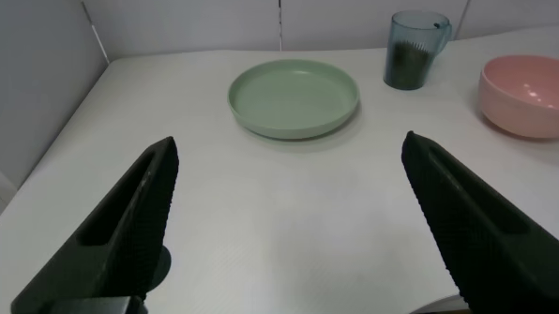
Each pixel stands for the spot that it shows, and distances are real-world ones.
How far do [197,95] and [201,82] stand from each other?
0.05 meters

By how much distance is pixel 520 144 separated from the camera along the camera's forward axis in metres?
0.42

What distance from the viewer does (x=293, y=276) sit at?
288 mm

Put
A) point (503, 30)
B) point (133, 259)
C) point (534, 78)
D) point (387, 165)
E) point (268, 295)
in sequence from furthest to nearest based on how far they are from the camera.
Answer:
1. point (503, 30)
2. point (534, 78)
3. point (387, 165)
4. point (268, 295)
5. point (133, 259)

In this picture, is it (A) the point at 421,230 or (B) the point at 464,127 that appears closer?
(A) the point at 421,230

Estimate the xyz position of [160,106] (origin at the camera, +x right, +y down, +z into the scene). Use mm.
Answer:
(-206, -88, 515)

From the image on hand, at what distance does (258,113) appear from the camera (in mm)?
475

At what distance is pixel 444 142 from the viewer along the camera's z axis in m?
0.42

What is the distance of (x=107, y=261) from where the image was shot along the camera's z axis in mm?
67

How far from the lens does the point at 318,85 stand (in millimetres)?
531

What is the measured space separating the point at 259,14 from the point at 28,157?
496 millimetres

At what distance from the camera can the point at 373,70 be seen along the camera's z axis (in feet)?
1.89

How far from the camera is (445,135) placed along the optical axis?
17.06 inches

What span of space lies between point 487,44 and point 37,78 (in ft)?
2.72

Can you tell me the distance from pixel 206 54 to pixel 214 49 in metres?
0.04

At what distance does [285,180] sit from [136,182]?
0.29m

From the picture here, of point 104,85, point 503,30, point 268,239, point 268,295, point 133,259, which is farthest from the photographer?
point 503,30

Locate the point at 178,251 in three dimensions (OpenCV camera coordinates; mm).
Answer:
(-105, 98, 309)

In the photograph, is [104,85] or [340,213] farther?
[104,85]

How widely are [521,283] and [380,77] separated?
1.752ft

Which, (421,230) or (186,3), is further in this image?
(186,3)

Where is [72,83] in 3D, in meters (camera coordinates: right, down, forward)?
(-0.380, -0.134, 0.536)

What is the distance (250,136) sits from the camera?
0.44 metres
